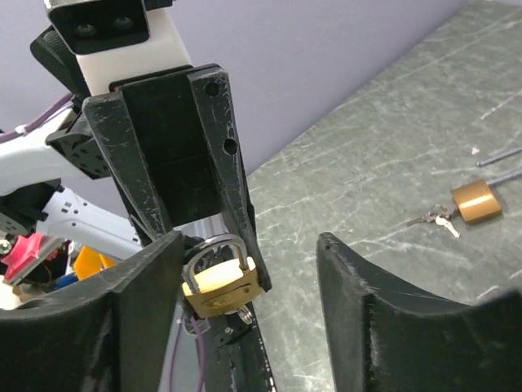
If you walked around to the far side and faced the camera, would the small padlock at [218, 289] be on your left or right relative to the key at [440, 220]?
Right.
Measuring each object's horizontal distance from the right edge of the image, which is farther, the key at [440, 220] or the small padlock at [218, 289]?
The small padlock.
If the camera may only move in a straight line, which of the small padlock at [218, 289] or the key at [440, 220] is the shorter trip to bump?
The small padlock.
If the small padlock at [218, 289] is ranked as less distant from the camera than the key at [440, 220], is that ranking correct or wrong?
Correct.
